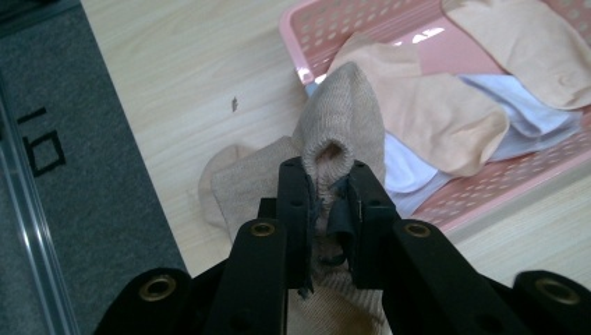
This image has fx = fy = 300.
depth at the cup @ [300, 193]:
No cup visible
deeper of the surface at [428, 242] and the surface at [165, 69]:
The surface at [165, 69]
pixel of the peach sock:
[431, 116]
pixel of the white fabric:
[515, 116]
